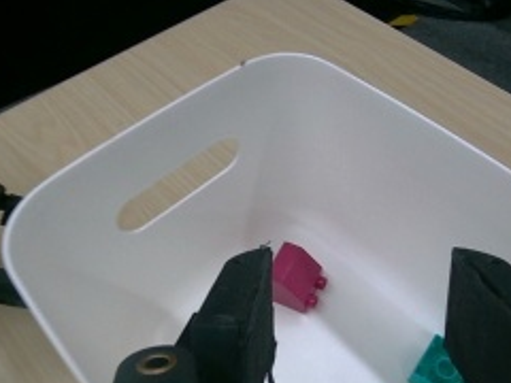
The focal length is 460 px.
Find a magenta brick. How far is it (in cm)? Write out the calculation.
Position in the image: (299, 277)
Edge pixels: (300, 247), (300, 311)
Apparent size = 311 − 247 = 64 px
Physical size ≈ 4.4 cm
Distance = focal length × physical size ÷ apparent size = 460 × 4.4 ÷ 64 = 31.6 cm
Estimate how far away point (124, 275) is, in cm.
26.7
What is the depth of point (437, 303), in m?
0.309
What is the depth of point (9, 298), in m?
0.264
